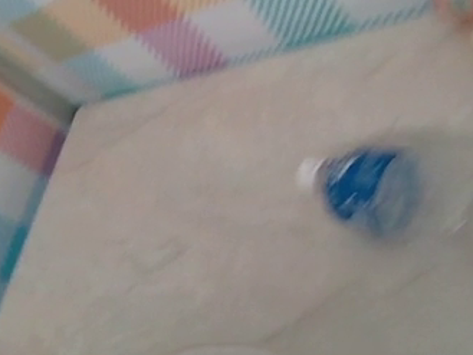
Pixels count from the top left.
Does the width of the blue-labelled bottle fall short of 100 mm?
Yep
Tell me which way the blue-labelled bottle should move sideways to be centred in the frame.
left
